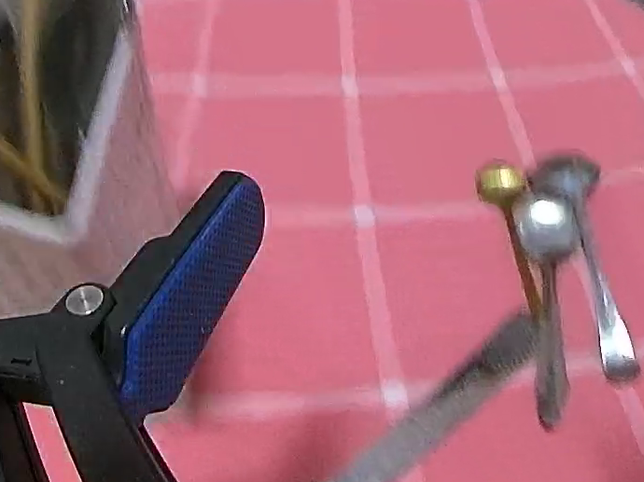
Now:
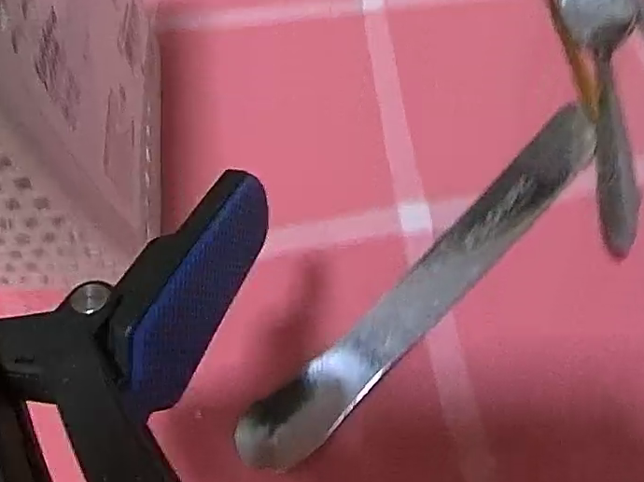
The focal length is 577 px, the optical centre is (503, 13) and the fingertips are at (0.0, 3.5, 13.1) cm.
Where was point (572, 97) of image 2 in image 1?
[523, 302]
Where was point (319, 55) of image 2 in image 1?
[319, 257]
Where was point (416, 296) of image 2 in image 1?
[394, 449]
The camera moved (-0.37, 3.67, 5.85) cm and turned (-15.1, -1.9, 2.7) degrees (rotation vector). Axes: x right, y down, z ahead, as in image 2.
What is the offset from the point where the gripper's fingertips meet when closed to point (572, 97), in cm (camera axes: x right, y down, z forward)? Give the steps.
Match in image 1: (523, 302)
Lens distortion: too large to triangulate
Depth by eye ≈ 21.6 cm
Right of the camera = (x − centre x) × depth / focal length = (572 − 503) × 21.6 / 577 = 2.6 cm
Down from the camera = (y − centre y) × depth / focal length = (97 − 13) × 21.6 / 577 = 3.1 cm
From the fingertips = (right, down, depth) − fingertips = (2.6, 3.1, 21.6) − (0.0, 3.5, 13.1) = (2.6, -0.4, 8.5) cm
Is that point where the fingertips would close? no
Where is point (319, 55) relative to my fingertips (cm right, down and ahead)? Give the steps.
Match in image 1: (319, 257)
Lens distortion: too large to triangulate
Depth by eye ≈ 22.1 cm
Right of the camera ≈ -7.3 cm
Down from the camera ≈ 1.7 cm
From the fingertips = (right, down, depth) − fingertips = (-7.3, 1.7, 22.1) − (0.0, 3.5, 13.1) = (-7.3, -1.8, 9.0) cm
Is that point where the fingertips would close? no
